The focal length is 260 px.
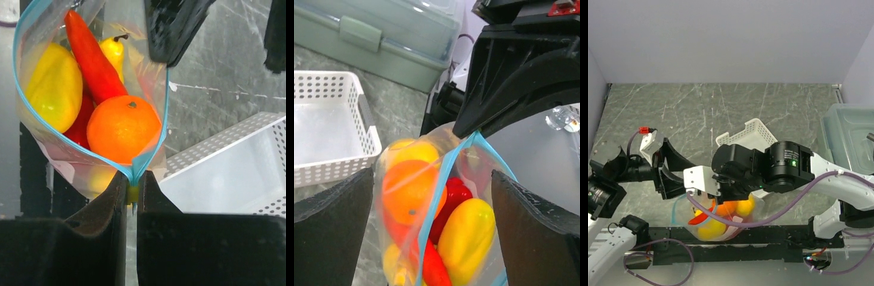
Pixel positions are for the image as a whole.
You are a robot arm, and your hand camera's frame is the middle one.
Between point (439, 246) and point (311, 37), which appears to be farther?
point (311, 37)

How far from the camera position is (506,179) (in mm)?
123

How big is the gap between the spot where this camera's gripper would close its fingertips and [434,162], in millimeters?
65

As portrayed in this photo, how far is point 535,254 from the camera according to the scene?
3.09 inches

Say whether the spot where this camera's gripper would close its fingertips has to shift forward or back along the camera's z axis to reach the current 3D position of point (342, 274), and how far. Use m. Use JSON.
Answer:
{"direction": "back", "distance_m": 0.044}

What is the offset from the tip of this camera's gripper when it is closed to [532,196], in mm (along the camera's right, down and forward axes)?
(42, 3, -47)

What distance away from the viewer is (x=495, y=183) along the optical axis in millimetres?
136

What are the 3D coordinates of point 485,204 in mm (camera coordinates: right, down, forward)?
(51, 65, 269)

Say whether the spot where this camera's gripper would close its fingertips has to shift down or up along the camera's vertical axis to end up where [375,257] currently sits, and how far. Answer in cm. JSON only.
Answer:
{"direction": "down", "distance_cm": 16.9}

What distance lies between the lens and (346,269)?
0.108 metres

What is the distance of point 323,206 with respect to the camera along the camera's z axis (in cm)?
9.1

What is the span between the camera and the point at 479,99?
0.193 metres

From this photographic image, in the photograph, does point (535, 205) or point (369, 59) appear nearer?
point (535, 205)

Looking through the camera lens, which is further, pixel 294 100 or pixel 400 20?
pixel 400 20

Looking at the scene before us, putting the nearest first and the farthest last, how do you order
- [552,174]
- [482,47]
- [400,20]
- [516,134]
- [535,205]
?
[535,205], [482,47], [400,20], [552,174], [516,134]

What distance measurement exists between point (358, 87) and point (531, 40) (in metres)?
0.432

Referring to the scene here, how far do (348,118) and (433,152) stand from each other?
38.3 cm

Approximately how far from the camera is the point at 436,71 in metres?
0.634

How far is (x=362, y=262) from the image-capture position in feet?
1.341

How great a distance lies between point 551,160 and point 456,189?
55.7cm

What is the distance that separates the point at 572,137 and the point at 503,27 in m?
0.805

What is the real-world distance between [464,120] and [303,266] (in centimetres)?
15.2

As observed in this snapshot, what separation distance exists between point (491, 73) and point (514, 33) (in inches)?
1.33

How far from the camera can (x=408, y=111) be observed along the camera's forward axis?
64.4 cm

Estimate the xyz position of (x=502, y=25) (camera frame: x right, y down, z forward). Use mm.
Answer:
(43, -76, 167)

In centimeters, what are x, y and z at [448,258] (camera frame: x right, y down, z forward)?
(1.1, 11.7, 25.8)

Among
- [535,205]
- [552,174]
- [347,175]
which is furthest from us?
[552,174]
